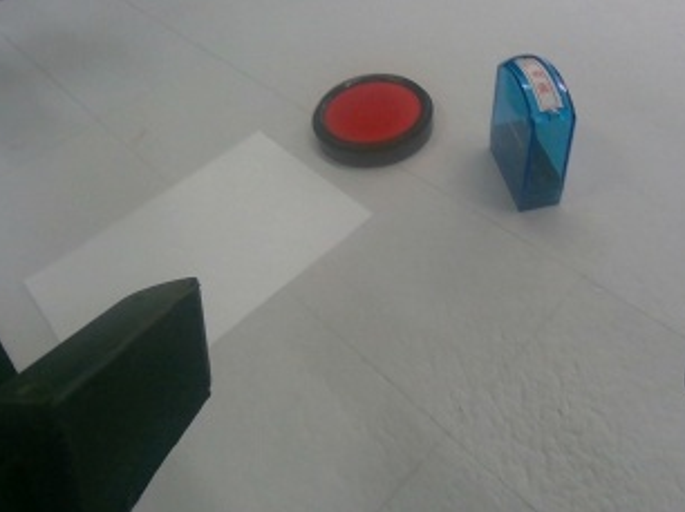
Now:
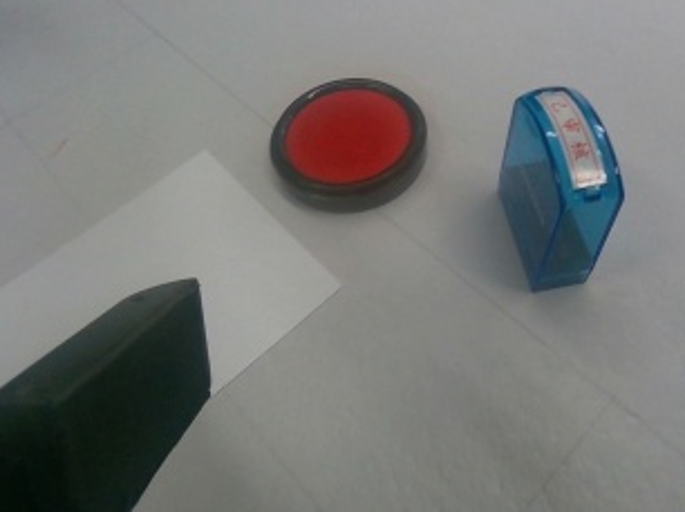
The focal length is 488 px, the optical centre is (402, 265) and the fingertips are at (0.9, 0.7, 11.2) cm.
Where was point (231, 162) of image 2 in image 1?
[280, 138]
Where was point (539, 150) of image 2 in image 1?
[519, 102]
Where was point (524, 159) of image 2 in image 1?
[509, 118]
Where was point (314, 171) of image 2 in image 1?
[347, 135]
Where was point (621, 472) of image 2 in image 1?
[591, 323]
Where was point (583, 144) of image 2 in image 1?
[545, 84]
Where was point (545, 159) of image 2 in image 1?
[523, 111]
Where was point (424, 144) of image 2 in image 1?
[431, 116]
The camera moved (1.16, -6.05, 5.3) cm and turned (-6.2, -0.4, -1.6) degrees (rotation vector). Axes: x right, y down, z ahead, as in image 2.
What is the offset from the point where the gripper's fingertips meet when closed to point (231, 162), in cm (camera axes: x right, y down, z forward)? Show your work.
In image 1: (280, 138)
Lens distortion: small
Corrected for the turn = (280, 138) rotated by (6.2, 0.4, 1.6) degrees = (284, 77)
Disparity in y = 77 - 162 = -85 px
Pixels from centre = 77 - 265 = -188 px
Depth = (focal length * move down - pixels from centre * move ahead) / disparity = (488 * (-6.05) - (-188) * 5.3) / (-85) = (-2952.4 - (-996.4)) / (-85) = -1956 / (-85) = 23.0 cm
Right of the camera = (x - centre x) * depth / focal length = (231 - 402) * 23.0 / 488 = -8.1 cm
Down from the camera = (y - centre y) * depth / focal length = (162 - 265) * 23.0 / 488 = -4.9 cm
Offset = (right, down, depth) - fingertips = (-8.1, -4.9, 23.0) - (0.9, 0.7, 11.2) = (-9.0, -5.6, 11.8) cm
Is that point where the fingertips would close? no
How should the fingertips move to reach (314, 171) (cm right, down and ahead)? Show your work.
In image 1: (347, 135)
Lens distortion: small
Corrected for the turn = (347, 135) rotated by (6.2, 0.4, 1.6) degrees = (353, 75)
Disparity in y = 75 - 171 = -96 px
Pixels from centre = 75 - 265 = -190 px
Depth = (focal length * move down - pixels from centre * move ahead) / disparity = (488 * (-6.05) - (-190) * 5.3) / (-96) = (-2952.4 - (-1007)) / (-96) = -1945.4 / (-96) = 20.3 cm
Right of the camera = (x - centre x) * depth / focal length = (314 - 402) * 20.3 / 488 = -3.7 cm
Down from the camera = (y - centre y) * depth / focal length = (171 - 265) * 20.3 / 488 = -3.9 cm
Offset = (right, down, depth) - fingertips = (-3.7, -3.9, 20.3) - (0.9, 0.7, 11.2) = (-4.6, -4.6, 9.1) cm
Is that point where the fingertips would close? no
